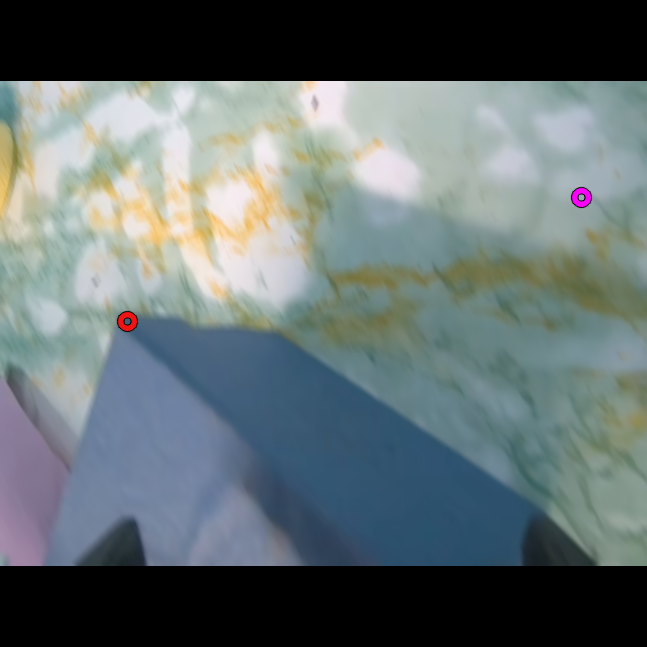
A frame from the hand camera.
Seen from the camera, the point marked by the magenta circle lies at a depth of 0.14 m.
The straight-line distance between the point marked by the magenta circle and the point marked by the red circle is 0.15 m.
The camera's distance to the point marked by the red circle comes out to 0.15 m.
